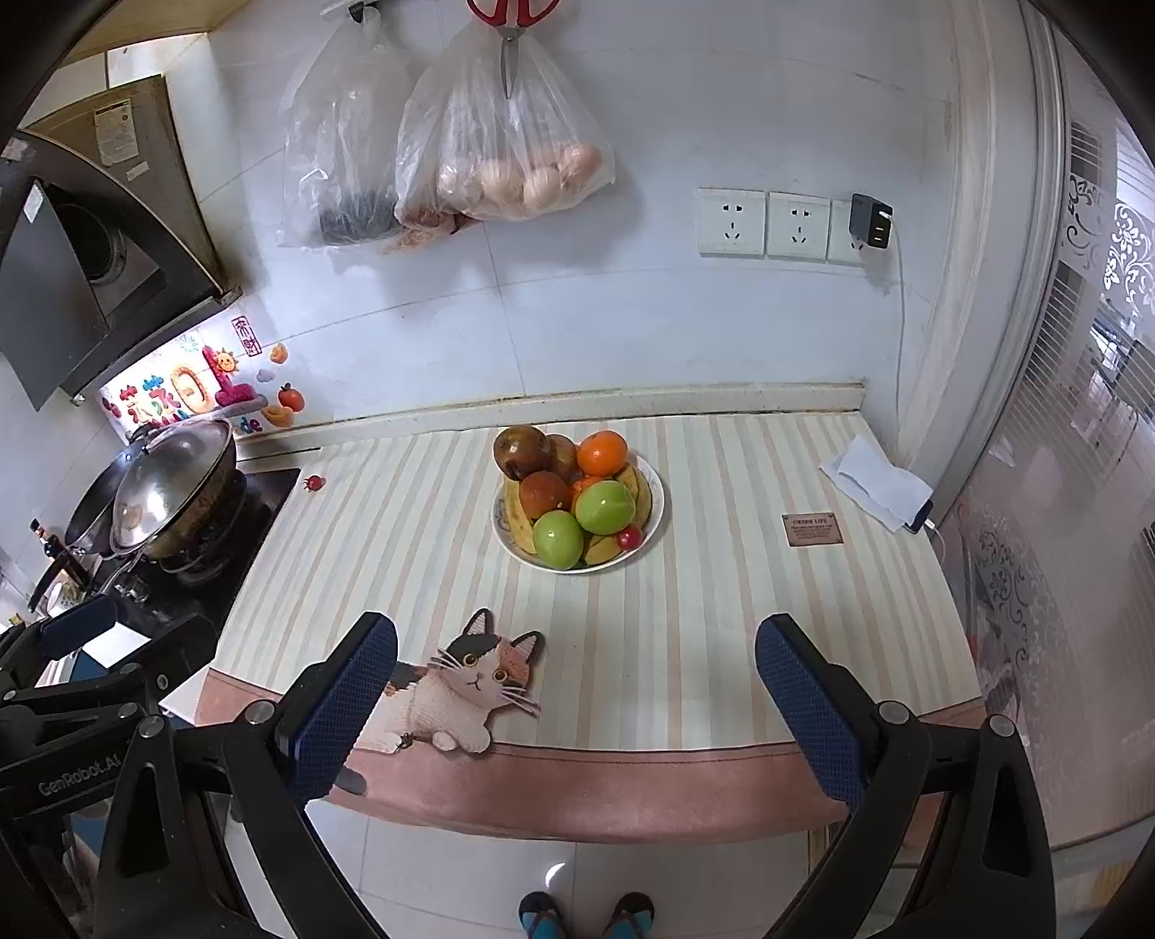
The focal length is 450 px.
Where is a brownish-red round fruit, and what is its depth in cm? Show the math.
Position in the image: (543, 490)
Endpoints: (520, 500), (568, 487)
Apparent size = √((568 − 520)² + (500 − 487)²) = 50 px
Actual size ≈ 5.5 cm
Depth = focal length × actual size / apparent size = 450 × 5.5 / 50 = 49.5 cm
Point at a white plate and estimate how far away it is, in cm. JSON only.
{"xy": [643, 467], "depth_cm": 56.4}
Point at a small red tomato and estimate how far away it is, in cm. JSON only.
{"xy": [627, 539], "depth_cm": 46.8}
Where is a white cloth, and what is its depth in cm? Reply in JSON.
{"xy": [884, 490], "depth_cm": 48.5}
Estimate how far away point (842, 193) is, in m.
0.393
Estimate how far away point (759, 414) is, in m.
0.652
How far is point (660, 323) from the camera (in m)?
0.577
